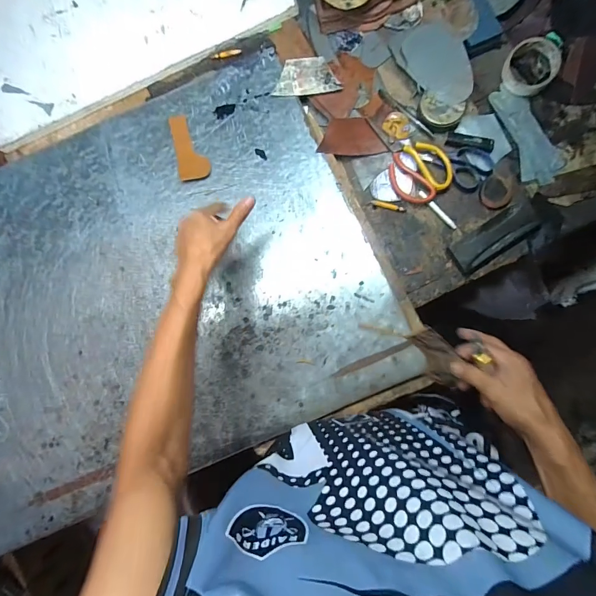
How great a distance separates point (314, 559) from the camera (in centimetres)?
23.6

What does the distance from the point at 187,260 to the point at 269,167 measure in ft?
0.856

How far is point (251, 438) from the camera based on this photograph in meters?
0.529

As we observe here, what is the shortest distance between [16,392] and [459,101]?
0.895 metres

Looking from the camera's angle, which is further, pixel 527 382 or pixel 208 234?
pixel 208 234

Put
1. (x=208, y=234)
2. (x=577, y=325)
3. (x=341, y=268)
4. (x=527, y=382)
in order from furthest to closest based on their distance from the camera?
(x=577, y=325), (x=341, y=268), (x=208, y=234), (x=527, y=382)

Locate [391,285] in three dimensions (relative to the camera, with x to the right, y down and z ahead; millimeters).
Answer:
(149, -20, 543)

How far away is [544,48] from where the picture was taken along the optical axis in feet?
1.950

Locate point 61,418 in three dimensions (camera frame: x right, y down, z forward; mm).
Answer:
(-391, 198, 564)

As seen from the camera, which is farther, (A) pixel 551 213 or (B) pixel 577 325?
(B) pixel 577 325

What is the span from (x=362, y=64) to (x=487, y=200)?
33.9cm

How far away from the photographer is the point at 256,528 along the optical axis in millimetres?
287

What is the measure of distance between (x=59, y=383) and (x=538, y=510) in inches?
26.06

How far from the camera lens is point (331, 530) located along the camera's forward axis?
271 mm

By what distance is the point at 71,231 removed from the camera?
603 millimetres

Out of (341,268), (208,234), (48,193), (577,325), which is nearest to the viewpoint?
(208,234)

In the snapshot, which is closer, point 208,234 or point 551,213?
point 208,234

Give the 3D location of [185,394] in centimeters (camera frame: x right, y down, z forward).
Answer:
(-13.1, 11.2, 39.5)

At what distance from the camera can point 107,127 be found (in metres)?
0.618

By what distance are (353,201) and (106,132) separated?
0.462m

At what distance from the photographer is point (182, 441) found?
37.7 centimetres

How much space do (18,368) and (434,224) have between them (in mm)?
749

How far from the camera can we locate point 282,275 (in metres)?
0.568
